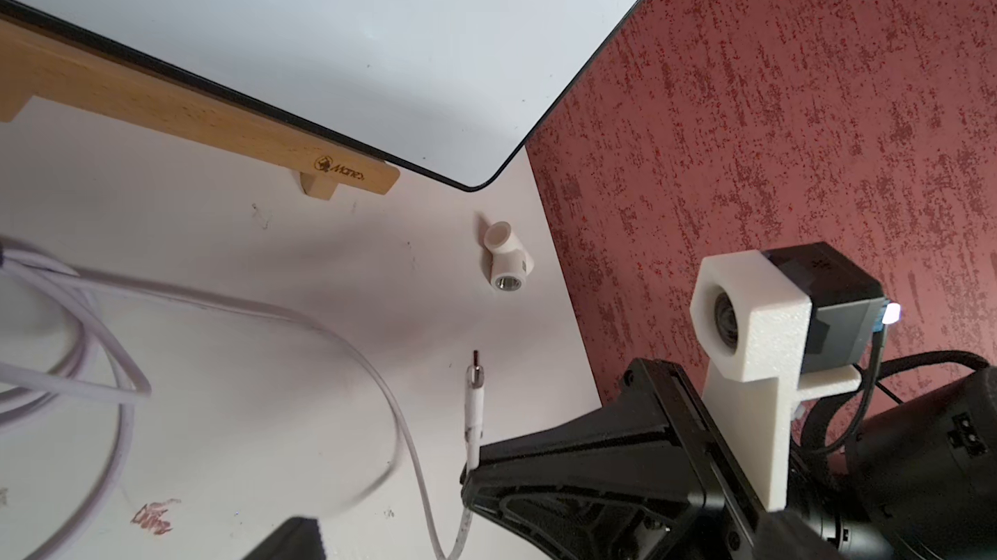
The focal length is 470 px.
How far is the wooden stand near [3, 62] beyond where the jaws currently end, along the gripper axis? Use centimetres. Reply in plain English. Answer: The wooden stand near [3, 62] lies ahead of the gripper tips, along the gripper axis, by 10.4 cm.
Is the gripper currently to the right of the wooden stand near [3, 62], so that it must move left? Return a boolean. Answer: true
